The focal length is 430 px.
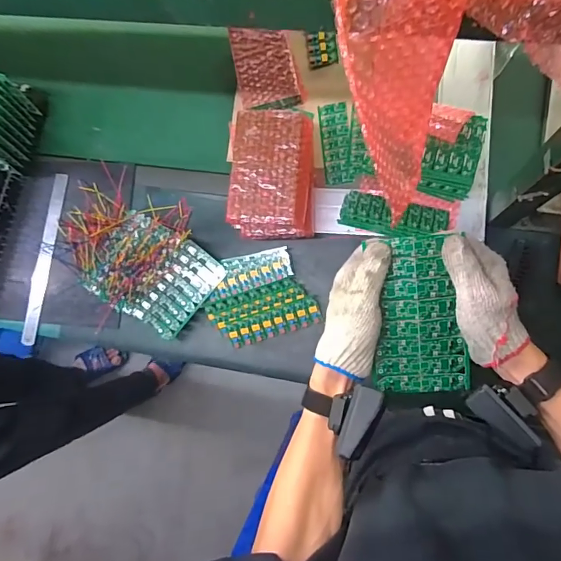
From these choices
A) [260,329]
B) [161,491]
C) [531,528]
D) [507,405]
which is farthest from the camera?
[161,491]

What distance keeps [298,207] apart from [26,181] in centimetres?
55.5

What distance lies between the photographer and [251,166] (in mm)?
641

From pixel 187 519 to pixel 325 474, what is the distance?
123.2 centimetres

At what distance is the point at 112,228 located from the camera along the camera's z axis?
754 millimetres

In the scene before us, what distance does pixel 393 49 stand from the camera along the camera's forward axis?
297 millimetres

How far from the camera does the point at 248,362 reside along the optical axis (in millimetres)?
762

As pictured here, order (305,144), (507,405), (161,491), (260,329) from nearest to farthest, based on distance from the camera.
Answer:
(507,405)
(305,144)
(260,329)
(161,491)

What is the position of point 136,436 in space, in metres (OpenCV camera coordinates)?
(-0.479, 0.526, 1.495)

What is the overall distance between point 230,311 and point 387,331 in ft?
1.226

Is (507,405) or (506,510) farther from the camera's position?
(507,405)

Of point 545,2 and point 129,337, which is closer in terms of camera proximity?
point 545,2

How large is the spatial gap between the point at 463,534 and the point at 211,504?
131.6 cm

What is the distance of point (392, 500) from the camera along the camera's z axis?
398mm

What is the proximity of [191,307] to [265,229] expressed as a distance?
192 mm

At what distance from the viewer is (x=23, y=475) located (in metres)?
1.599

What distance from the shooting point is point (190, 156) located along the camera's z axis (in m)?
0.945

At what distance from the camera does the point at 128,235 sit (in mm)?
766

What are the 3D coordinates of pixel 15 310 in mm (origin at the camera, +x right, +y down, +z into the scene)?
(-484, 56, 842)

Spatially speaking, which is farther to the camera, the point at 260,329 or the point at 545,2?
the point at 260,329

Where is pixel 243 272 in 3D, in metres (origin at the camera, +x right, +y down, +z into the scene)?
(-0.061, -0.012, 0.749)

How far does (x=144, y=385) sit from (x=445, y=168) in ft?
4.035

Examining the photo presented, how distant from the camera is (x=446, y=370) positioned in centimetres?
43.2
